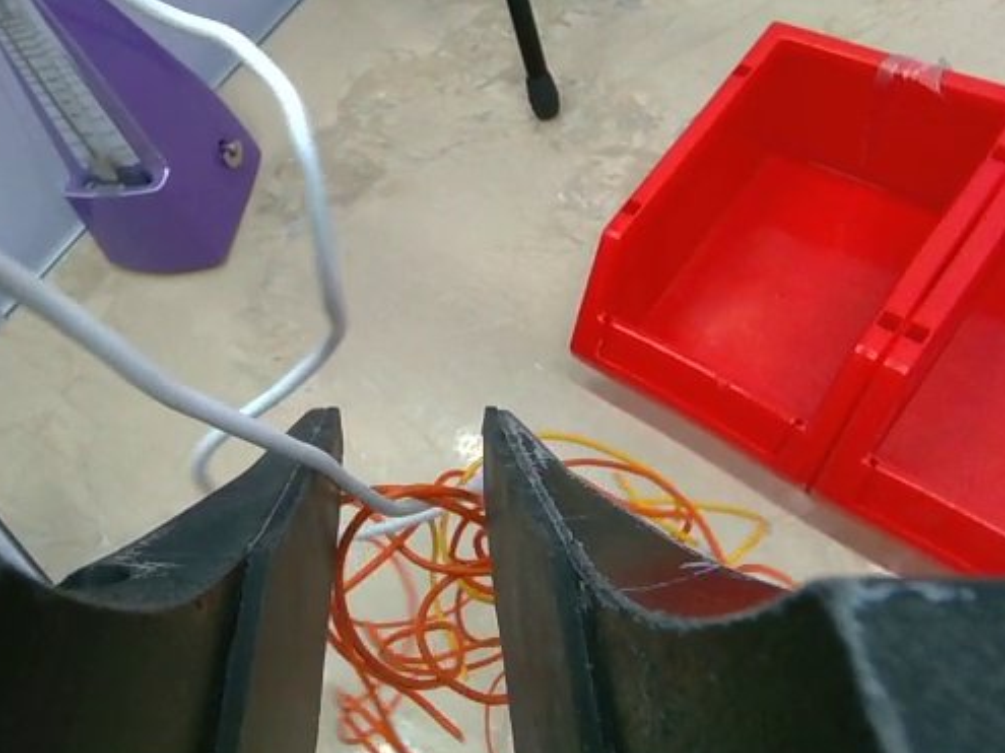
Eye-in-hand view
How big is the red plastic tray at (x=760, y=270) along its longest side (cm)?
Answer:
17.6 cm
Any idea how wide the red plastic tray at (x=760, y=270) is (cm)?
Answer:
12.0 cm
